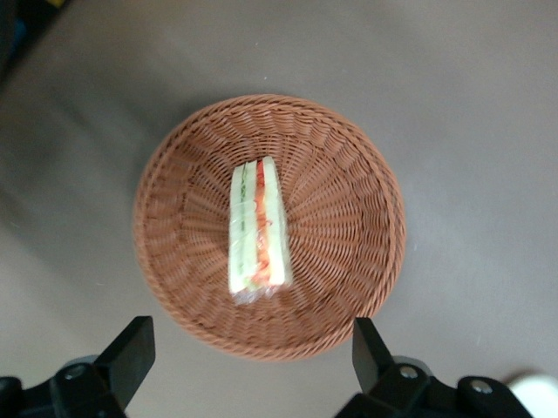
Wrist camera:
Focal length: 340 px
Q1. Report the depth value at the basket @ (336,226). A rough figure will do. Answer in a sentence.
A1. From the viewpoint of this photo, the basket @ (336,226) is 391 millimeters away.

Q2. How far does the camera sit from the spot at pixel (465,358)? A rough figure will do. Answer in a sentence.
A2. In camera coordinates, the spot at pixel (465,358) has a depth of 425 millimeters.

Q3. Let me know the depth of the spot at pixel (144,39). A rough figure will do. Answer in a sentence.
A3. Seen from the camera, the spot at pixel (144,39) lies at a depth of 387 millimeters.

